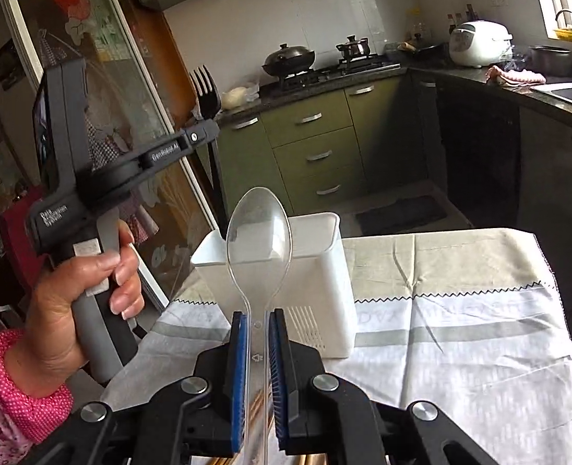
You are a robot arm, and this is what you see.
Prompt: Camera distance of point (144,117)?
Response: 1.22 m

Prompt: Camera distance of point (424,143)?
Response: 1.69 m

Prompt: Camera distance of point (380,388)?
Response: 0.29 m

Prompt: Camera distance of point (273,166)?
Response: 1.77 m

